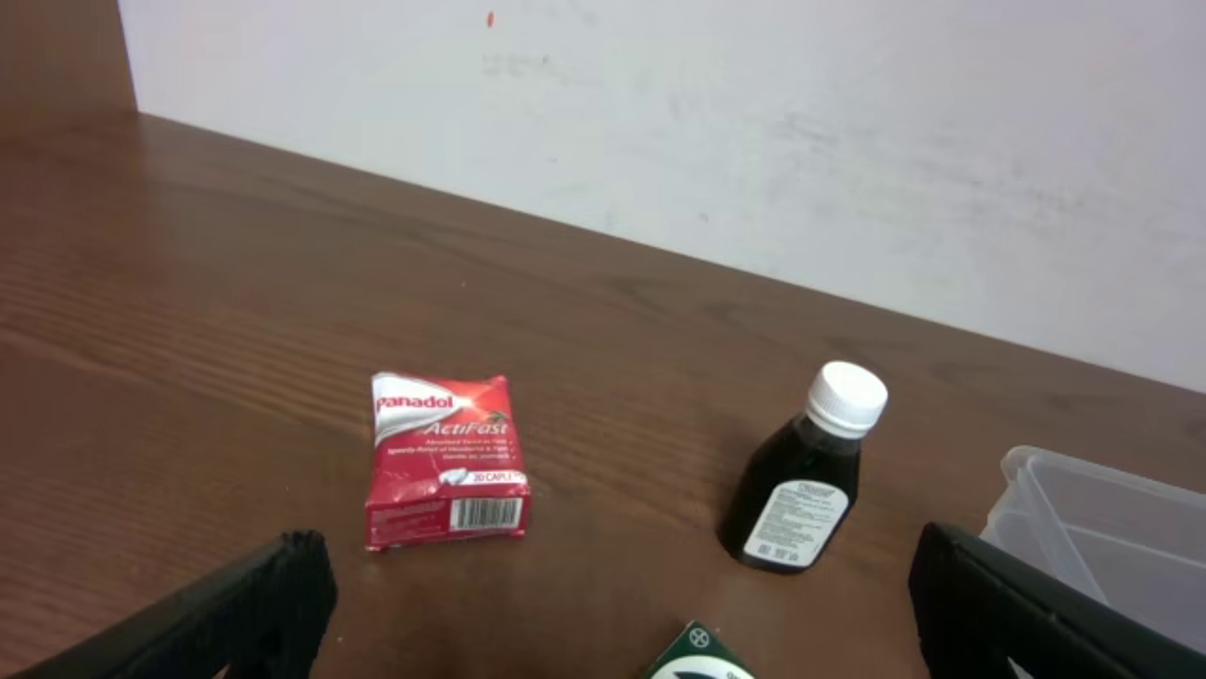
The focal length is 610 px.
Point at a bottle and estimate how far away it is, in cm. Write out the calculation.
Pixel: (798, 489)
Edges: (766, 441), (855, 499)
Apparent span = sqrt((855 - 766)^2 + (499 - 441)^2) = 106 px
True span ≈ 4.7 cm
Depth = focal length * true span / apparent span = 610 * 4.7 / 106 = 27.0 cm
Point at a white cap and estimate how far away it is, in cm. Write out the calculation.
Pixel: (848, 395)
Edges: (813, 383), (878, 416)
Apparent span = sqrt((878 - 813)^2 + (416 - 383)^2) = 73 px
True span ≈ 3.0 cm
Depth = focal length * true span / apparent span = 610 * 3.0 / 73 = 25.1 cm
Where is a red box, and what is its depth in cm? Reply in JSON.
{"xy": [449, 493], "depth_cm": 26.5}
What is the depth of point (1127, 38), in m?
0.467
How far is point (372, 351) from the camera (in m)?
0.386
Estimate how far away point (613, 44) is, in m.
0.527
